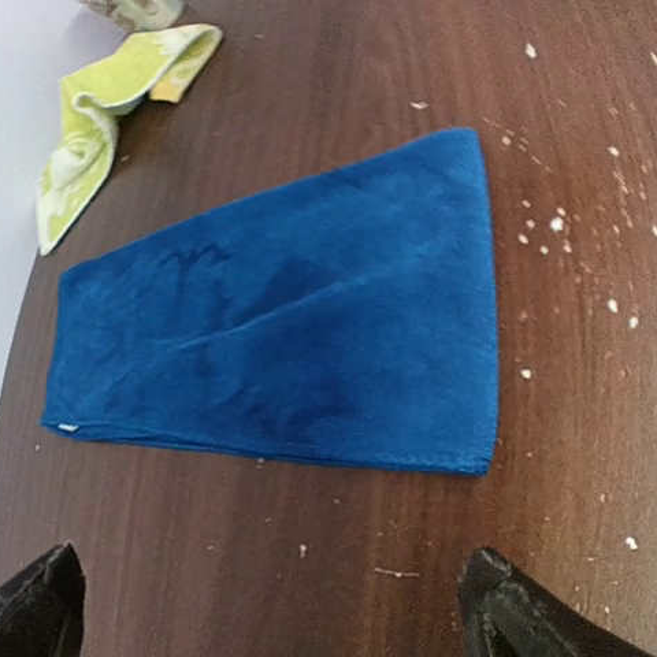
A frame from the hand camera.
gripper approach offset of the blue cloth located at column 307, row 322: 5.0 in
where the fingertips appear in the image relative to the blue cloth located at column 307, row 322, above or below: below
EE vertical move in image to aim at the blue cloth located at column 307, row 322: up
